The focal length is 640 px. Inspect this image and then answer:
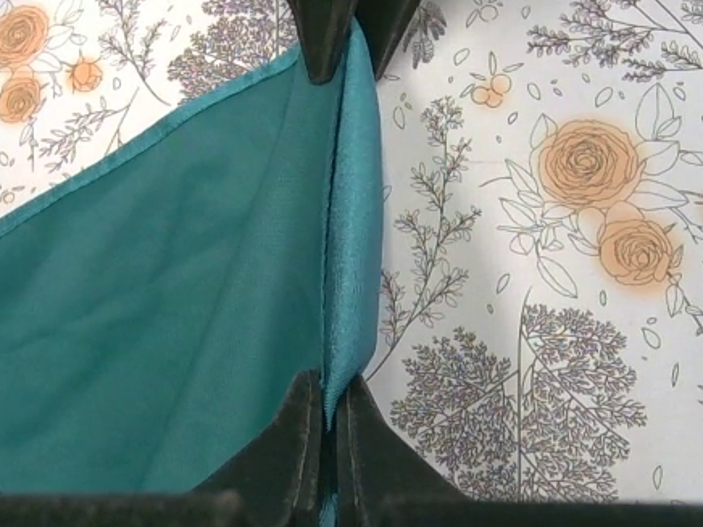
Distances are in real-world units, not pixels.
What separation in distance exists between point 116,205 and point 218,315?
8.1 cm

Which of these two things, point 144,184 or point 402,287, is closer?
point 402,287

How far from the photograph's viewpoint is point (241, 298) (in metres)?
0.25

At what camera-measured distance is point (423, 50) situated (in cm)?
29.1

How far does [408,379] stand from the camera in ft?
0.80

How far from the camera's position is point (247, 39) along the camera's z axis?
31.4 cm

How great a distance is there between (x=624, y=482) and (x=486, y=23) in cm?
19.9

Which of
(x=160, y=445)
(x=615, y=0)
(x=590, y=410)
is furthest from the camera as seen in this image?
(x=615, y=0)

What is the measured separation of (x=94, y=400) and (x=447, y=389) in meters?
0.15

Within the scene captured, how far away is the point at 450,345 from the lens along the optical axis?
0.808ft

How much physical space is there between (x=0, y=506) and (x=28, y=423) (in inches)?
10.86

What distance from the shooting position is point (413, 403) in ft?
0.79

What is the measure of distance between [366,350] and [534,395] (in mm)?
114

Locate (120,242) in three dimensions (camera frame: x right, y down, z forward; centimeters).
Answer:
(-10.7, -1.0, 29.0)

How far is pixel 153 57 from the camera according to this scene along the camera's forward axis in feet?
1.06

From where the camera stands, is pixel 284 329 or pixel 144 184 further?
pixel 144 184

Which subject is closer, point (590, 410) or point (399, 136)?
point (590, 410)

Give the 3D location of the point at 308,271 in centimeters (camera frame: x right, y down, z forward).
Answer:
(-1.6, 0.3, 23.9)

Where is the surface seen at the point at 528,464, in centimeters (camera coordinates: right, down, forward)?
(6.4, 7.3, 22.7)

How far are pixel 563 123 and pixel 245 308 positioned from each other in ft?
0.49

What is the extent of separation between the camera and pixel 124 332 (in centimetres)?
27.6

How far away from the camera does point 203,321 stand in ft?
0.88

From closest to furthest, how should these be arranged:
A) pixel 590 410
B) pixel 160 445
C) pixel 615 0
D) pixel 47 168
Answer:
1. pixel 590 410
2. pixel 160 445
3. pixel 615 0
4. pixel 47 168
